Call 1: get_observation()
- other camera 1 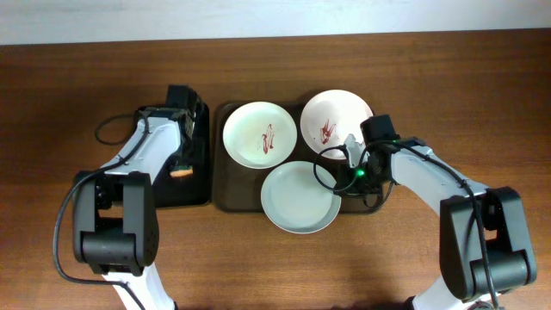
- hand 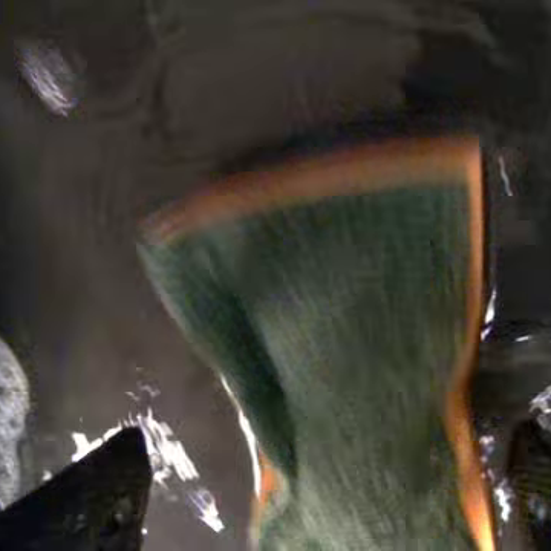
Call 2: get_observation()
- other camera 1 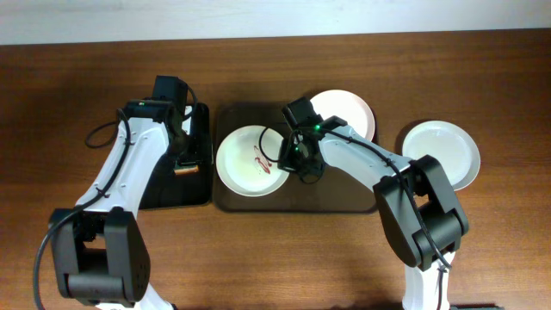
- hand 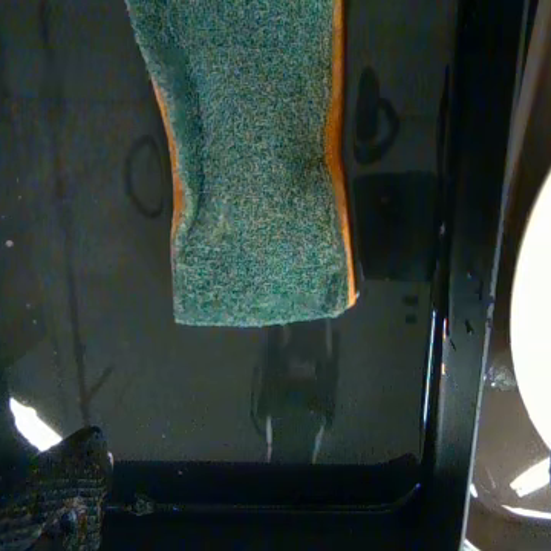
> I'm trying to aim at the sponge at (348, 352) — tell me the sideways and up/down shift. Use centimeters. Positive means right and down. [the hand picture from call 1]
0.4, -2.5
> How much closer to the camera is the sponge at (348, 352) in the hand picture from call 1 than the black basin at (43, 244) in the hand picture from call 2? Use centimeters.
8.2
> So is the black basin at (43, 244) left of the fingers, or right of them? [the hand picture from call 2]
left
